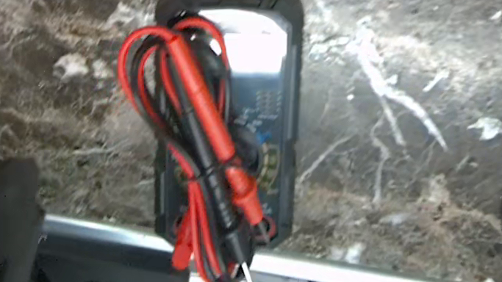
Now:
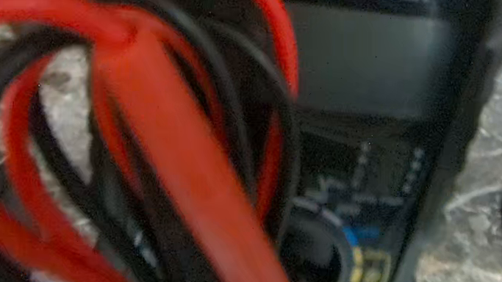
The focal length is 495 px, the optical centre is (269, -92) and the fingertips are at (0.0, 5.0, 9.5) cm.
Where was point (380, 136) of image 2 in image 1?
[264, 88]
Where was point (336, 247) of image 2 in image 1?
[255, 144]
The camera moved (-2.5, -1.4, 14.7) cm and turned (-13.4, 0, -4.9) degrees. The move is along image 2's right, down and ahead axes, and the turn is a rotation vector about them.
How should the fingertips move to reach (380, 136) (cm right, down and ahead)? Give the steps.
Match in image 1: (264, 88)
Lens distortion: small, but non-square pixels can throw off triangulation
Depth by eye ≈ 7.9 cm
Right of the camera ≈ 1.8 cm
Down from the camera ≈ 3.4 cm
From the fingertips = (right, down, depth) - fingertips = (1.8, 3.4, 7.9) - (0.0, 5.0, 9.5) = (1.8, -1.6, -1.6) cm
Between the fingers? no
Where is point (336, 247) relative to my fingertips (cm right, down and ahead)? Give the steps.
Match in image 1: (255, 144)
Lens distortion: small
With the camera's turn undone = (255, 144) rotated by (13.4, 0, 4.9) degrees = (242, 12)
Parallax in y = 12 - 247 = -235 px
Pixels from centre = 12 - (-92) = 104 px
Depth = (focal length · move down - pixels from centre · move ahead) / parallax = (495 · (-1.4) - 104 · 14.7) / (-235) = (-693 - 1528.8) / (-235) = -2221.8 / (-235) = 9.5 cm
Right of the camera ≈ 1.3 cm
Down from the camera ≈ 6.1 cm
From the fingertips = (right, down, depth) - fingertips = (1.3, 6.1, 9.5) - (0.0, 5.0, 9.5) = (1.3, 1.1, 0.0) cm
Between the fingers? yes
